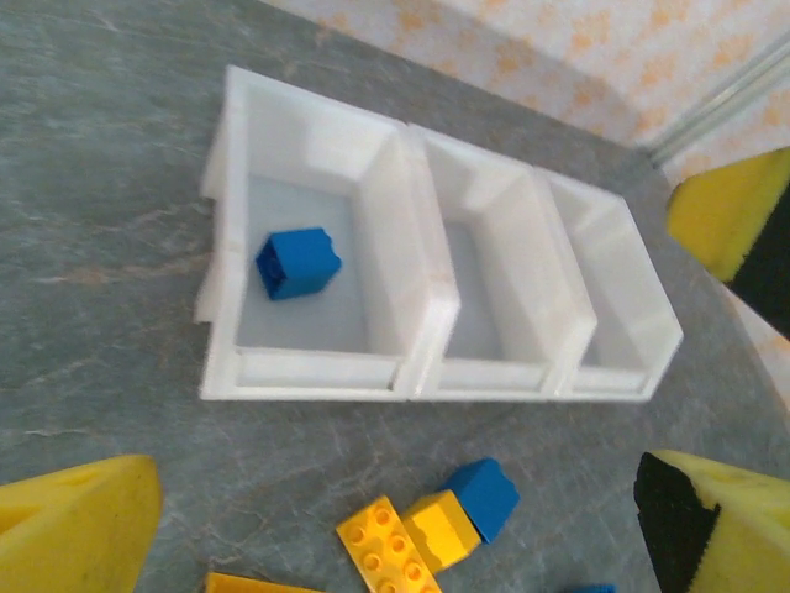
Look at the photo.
[request] A gripper heading camera-left to come level with the small blue lego located at (298, 262) halts here. Which error is this, overshot or stopped short?
[reply] Stopped short.
[request] On a mirror-reversed display of this view, which side of the small blue lego located at (298, 262) would the yellow brick located at (437, 524) show up on, left or right?
[reply] Left.
